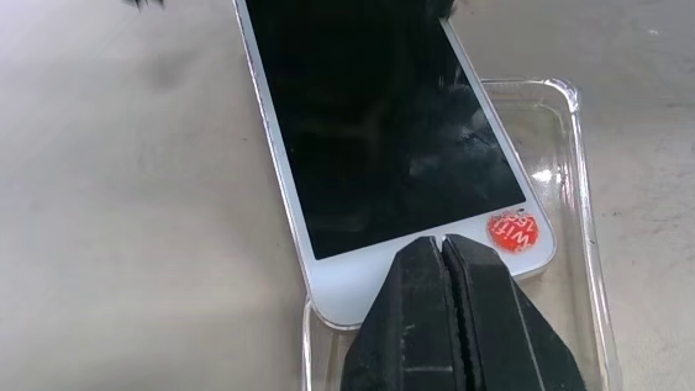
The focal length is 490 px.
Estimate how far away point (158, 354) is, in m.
0.111
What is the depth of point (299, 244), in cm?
10.7
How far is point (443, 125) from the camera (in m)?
0.124
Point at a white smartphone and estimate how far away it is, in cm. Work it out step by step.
Location: (343, 78)
Endpoints: (270, 146), (479, 83)
Size in pixels = √((479 - 270)² + (146 - 83)²) = 218 px
Physical size ≈ 6.0 cm
Depth = focal length · physical size / size in pixels = 490 · 6.0 / 218 = 13.5 cm
